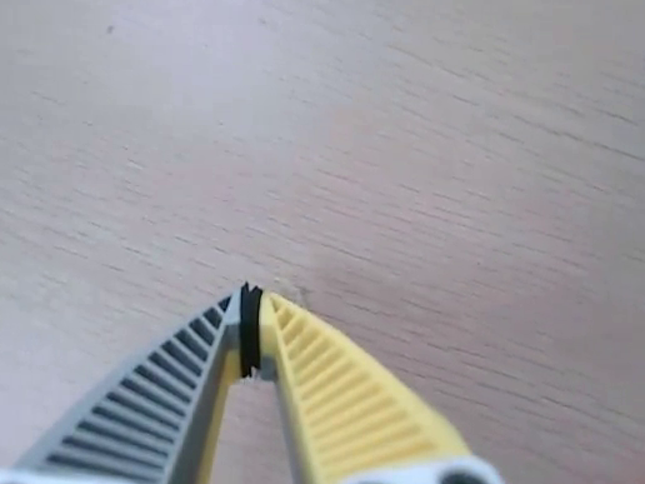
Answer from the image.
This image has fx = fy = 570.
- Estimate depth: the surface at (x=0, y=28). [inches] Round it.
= 6
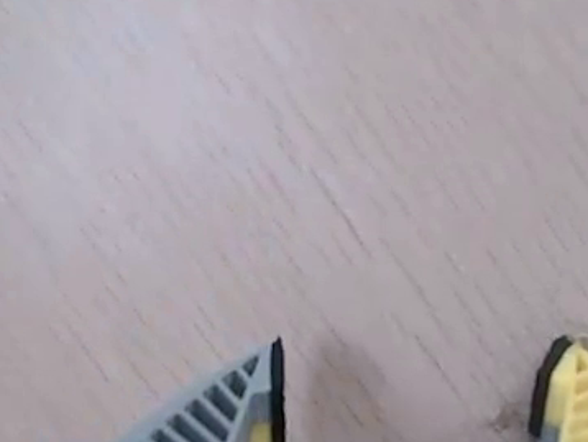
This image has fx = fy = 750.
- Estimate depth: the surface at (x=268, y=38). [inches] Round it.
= 5
